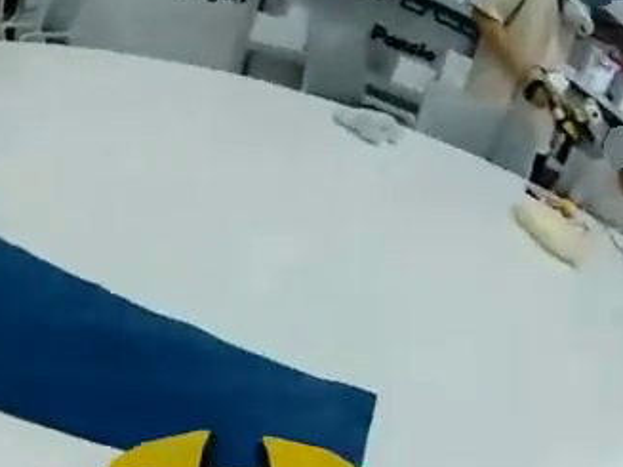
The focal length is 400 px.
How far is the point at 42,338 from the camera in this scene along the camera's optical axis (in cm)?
22.2

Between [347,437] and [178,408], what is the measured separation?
0.380 feet

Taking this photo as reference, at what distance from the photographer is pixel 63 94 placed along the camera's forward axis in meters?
0.575

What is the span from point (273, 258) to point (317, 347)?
109 mm

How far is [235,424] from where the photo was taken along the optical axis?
0.759ft

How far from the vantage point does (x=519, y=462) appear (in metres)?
0.276

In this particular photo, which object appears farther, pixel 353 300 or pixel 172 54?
pixel 172 54

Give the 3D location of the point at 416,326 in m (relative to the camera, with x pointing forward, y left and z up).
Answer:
(0.377, -0.104, -0.088)

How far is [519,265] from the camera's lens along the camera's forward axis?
0.584 meters

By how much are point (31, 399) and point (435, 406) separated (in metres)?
0.299

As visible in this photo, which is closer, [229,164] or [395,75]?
[229,164]

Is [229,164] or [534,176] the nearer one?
[229,164]

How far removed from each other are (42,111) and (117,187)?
262 mm

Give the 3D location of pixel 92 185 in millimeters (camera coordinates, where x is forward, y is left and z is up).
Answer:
(387, 233, 54)

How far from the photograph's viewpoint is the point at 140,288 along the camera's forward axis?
11.71 inches

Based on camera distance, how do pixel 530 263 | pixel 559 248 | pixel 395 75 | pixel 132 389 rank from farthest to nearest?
pixel 395 75, pixel 559 248, pixel 530 263, pixel 132 389

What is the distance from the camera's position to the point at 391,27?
235.1 centimetres

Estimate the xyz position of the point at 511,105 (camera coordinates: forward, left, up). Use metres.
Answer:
(1.086, -0.628, 0.384)

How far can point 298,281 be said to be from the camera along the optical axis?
0.374 m

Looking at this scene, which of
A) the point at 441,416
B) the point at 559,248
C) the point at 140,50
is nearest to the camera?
the point at 441,416

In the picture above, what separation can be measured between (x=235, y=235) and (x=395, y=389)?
214mm

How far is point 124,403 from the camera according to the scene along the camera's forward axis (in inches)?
8.39
